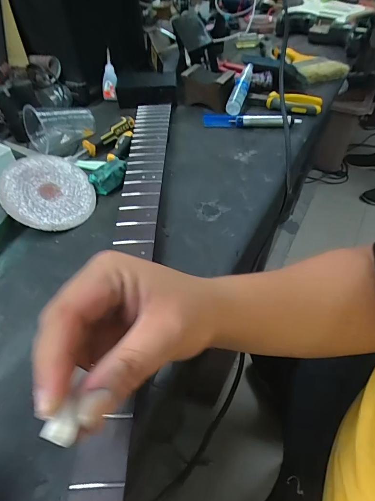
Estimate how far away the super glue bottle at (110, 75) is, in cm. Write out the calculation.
Edges: (108, 49), (108, 100)
Physical size ≈ 10.8 cm
Size in the image = 100 - 49 = 51 px
Focal length ≈ 320 px
Depth = focal length × physical size / size in the image = 320 × 10.8 / 51 = 67.8 cm
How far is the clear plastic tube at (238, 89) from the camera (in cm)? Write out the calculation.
Edges: (251, 64), (230, 115)
Physical size ≈ 11.2 cm
Size in the image = √((251 - 230)² + (115 - 64)²) = 55 px
Depth = focal length × physical size / size in the image = 320 × 11.2 / 55 = 65.2 cm
